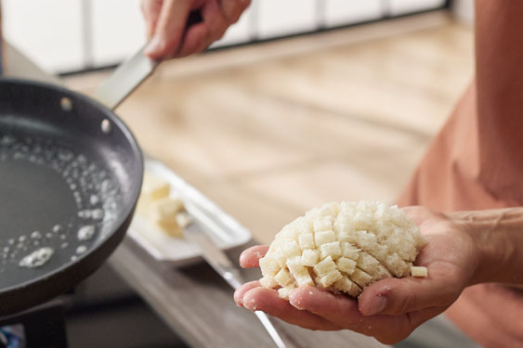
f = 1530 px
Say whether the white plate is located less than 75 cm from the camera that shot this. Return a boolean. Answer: false
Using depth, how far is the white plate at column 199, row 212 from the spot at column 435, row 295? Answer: Estimated: 37 cm.
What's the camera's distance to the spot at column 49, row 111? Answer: That's 139 cm.
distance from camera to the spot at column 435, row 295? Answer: Maybe 101 cm.
